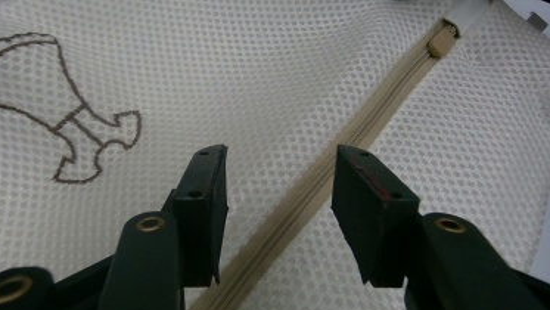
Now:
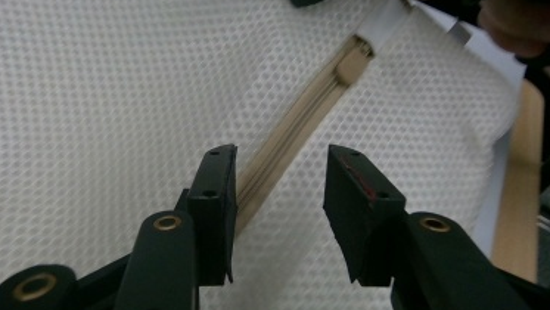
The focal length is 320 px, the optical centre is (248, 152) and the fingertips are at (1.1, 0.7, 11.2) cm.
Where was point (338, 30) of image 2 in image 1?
[429, 14]
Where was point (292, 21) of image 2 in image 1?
[390, 8]
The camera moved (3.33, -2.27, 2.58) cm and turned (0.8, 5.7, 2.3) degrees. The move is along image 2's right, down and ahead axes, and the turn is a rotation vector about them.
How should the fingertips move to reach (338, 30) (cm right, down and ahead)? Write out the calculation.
Same point in image 1: (429, 14)
Lens distortion: small
Corrected for the turn = (429, 14) rotated by (-0.8, -5.7, -2.3) degrees = (383, 20)
Shift in x = 383 - 338 = 45 px
Pixels from centre = 383 - 248 = 135 px
Depth = (focal length · move right - pixels from centre · move ahead) / shift = (320 · 3.33 - 135 · 2.58) / 45 = (1065.6 - 348.3) / 45 = 717.3 / 45 = 15.9 cm
Right of the camera = (x - centre x) · depth / focal length = (338 - 248) · 15.9 / 320 = 4.5 cm
Down from the camera = (y - centre y) · depth / focal length = (30 - 152) · 15.9 / 320 = -6.1 cm
Offset = (right, down, depth) - fingertips = (4.5, -6.1, 15.9) - (1.1, 0.7, 11.2) = (3.4, -6.8, 4.7) cm
Between the fingers? no
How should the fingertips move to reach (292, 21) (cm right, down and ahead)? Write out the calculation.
Same point in image 1: (390, 8)
Lens distortion: small
Corrected for the turn = (390, 8) rotated by (-0.8, -5.7, -2.3) degrees = (347, 14)
Shift in x = 347 - 292 = 55 px
Pixels from centre = 347 - 248 = 99 px
Depth = (focal length · move right - pixels from centre · move ahead) / shift = (320 · 3.33 - 99 · 2.58) / 55 = (1065.6 - 255.42) / 55 = 810.18 / 55 = 14.7 cm
Right of the camera = (x - centre x) · depth / focal length = (292 - 248) · 14.7 / 320 = 2.0 cm
Down from the camera = (y - centre y) · depth / focal length = (21 - 152) · 14.7 / 320 = -6.0 cm
Offset = (right, down, depth) - fingertips = (2.0, -6.0, 14.7) - (1.1, 0.7, 11.2) = (0.9, -6.7, 3.5) cm
Between the fingers? no
